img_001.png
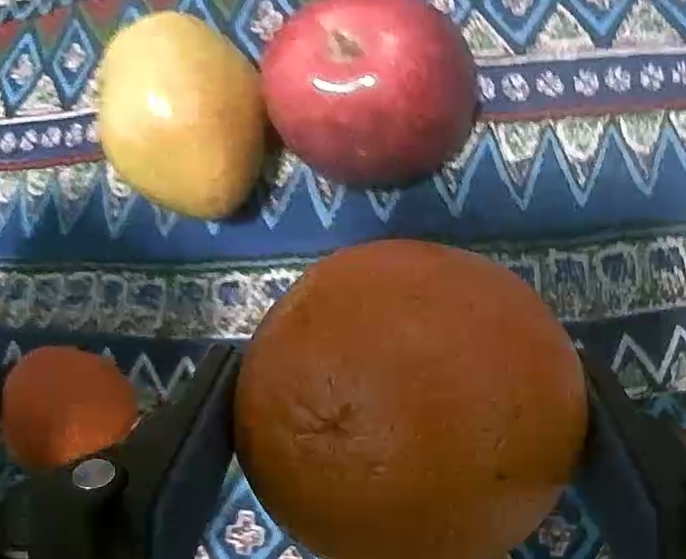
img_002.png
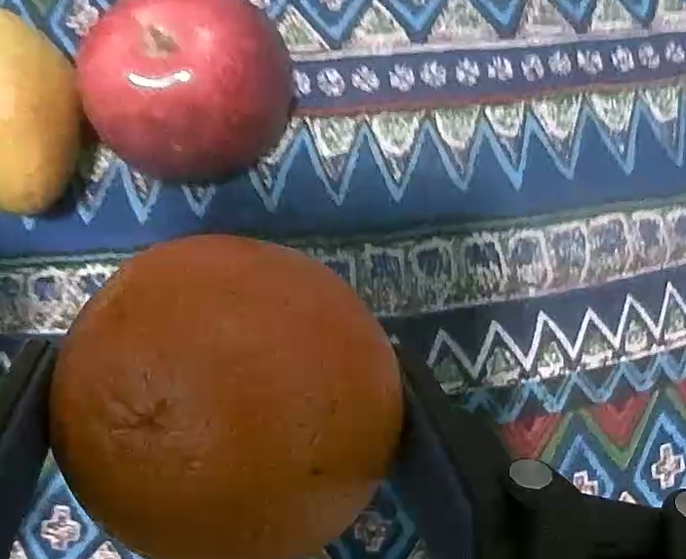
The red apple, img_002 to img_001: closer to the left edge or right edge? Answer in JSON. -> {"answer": "right edge"}
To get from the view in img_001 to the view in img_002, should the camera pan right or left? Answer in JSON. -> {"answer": "right"}
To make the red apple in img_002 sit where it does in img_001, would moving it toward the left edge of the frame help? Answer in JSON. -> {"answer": "no"}
